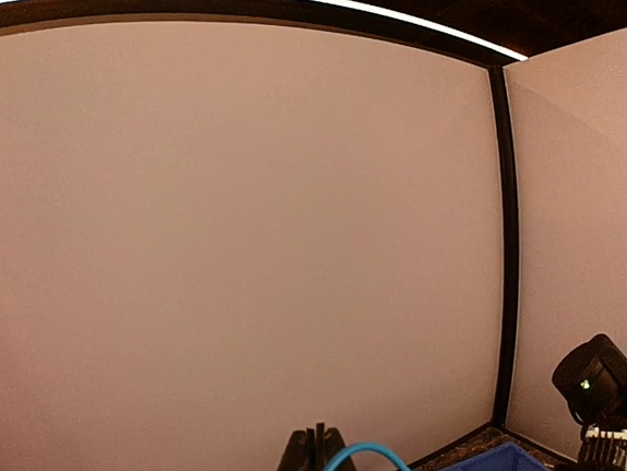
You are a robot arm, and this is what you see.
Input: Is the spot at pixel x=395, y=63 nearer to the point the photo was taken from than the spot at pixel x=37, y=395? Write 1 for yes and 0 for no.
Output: 0
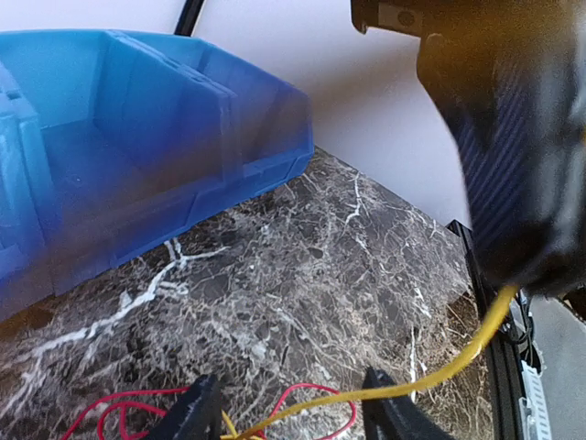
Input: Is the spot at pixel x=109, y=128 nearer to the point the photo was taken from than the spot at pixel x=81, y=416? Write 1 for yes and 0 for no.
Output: 0
